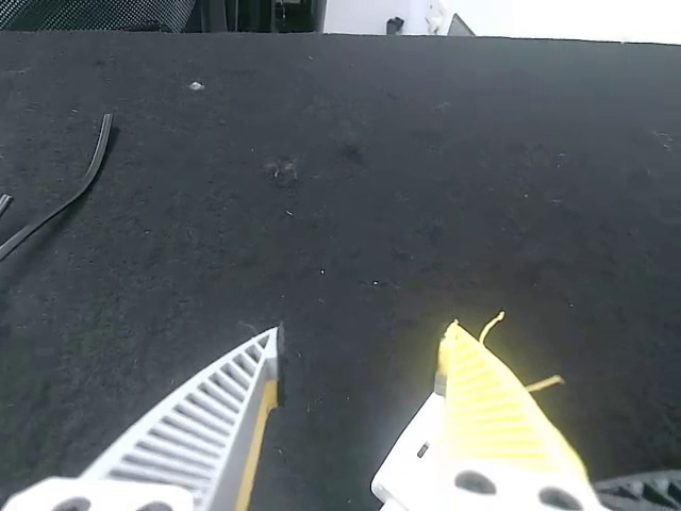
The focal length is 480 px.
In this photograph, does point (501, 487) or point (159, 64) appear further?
point (159, 64)

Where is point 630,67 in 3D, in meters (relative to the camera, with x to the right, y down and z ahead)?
(0.253, -0.152, 0.406)

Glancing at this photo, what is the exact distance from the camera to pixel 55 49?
0.335 meters

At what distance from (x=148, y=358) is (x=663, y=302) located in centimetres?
25.1

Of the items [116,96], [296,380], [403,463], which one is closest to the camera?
[403,463]

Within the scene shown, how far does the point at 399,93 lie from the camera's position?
0.346 meters

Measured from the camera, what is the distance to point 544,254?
26.2 centimetres

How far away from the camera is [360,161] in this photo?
0.294 metres

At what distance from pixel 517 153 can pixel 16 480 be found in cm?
30.9

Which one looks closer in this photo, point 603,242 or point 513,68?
point 603,242

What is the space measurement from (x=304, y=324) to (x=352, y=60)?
0.762 ft

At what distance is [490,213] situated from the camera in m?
0.277

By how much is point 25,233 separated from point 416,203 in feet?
0.656

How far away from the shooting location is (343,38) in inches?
15.13

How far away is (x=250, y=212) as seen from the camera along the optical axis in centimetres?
25.8

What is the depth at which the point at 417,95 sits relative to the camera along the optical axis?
34.6 centimetres

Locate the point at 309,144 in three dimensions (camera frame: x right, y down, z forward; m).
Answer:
(-0.012, -0.065, 0.299)

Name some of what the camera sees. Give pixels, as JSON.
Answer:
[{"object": "black cord", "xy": [98, 158]}]
